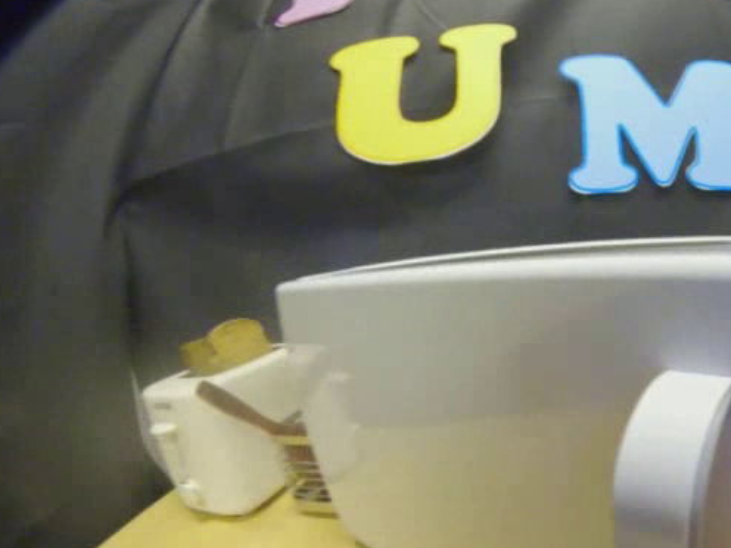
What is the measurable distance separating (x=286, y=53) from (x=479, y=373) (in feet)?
3.264

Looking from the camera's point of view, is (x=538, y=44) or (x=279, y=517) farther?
(x=538, y=44)

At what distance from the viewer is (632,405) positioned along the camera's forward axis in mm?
111

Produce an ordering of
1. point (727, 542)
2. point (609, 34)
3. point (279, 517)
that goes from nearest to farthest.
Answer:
point (727, 542)
point (279, 517)
point (609, 34)

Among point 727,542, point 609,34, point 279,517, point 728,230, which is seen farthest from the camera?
point 609,34

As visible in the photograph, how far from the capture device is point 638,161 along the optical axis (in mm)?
688

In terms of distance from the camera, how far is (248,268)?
2.831 ft

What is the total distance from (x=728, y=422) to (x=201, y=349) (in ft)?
1.870

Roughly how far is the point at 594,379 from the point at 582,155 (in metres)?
0.715

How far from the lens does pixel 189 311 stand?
35.11 inches

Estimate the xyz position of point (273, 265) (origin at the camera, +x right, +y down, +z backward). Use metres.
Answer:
(-0.170, -0.022, -0.849)

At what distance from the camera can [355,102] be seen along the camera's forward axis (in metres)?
0.853

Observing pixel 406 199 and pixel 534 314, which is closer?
pixel 534 314

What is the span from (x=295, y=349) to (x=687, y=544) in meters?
0.304

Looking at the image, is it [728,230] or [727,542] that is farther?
[728,230]

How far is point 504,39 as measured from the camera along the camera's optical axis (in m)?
0.798

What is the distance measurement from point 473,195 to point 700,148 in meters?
0.410

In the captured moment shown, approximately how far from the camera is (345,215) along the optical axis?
0.821 meters

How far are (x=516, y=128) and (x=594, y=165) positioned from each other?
0.509 ft

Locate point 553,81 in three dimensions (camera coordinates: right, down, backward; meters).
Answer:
(0.291, -0.411, -0.755)

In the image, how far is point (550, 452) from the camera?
0.140 metres

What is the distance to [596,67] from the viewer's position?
73.2cm

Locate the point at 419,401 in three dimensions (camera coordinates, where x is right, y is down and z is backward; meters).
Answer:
(0.023, 0.065, -0.206)
